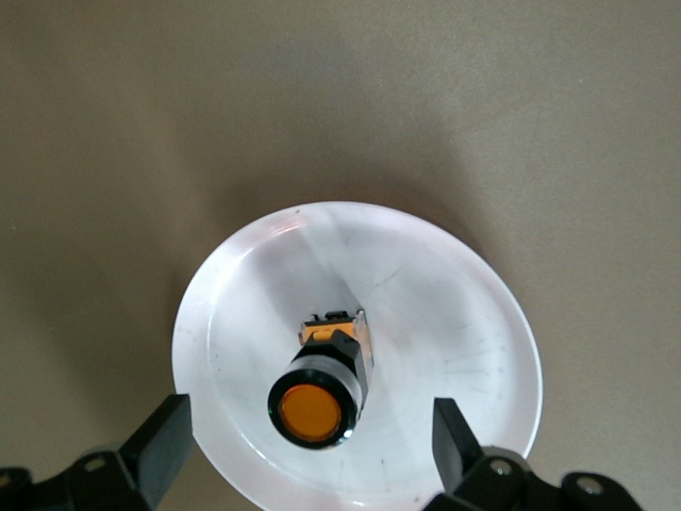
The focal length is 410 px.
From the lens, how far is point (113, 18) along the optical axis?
0.662 feet

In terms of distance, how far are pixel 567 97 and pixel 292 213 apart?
0.130 m

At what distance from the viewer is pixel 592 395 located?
7.98 inches

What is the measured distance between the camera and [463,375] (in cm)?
20.9

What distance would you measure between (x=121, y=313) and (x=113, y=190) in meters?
0.072

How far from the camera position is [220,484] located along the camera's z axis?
258mm

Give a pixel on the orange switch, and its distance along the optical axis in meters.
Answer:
(319, 394), 0.157 meters

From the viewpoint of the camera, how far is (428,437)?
0.725ft

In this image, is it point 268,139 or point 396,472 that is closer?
point 268,139

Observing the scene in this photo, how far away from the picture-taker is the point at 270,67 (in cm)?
19.4

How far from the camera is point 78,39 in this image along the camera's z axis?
0.681 ft

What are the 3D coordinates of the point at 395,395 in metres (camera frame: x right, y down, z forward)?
(0.028, 0.074, 0.219)

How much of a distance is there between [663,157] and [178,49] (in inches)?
8.90

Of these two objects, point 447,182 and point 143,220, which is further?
point 143,220

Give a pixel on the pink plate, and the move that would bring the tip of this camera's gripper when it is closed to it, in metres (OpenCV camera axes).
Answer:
[447,319], offset (0.062, -0.029, 0.040)

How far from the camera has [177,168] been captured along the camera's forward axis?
214 millimetres

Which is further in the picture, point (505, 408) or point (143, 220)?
point (143, 220)

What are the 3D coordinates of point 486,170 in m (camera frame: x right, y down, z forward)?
(0.065, -0.039, 0.187)

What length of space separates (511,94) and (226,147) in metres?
0.136
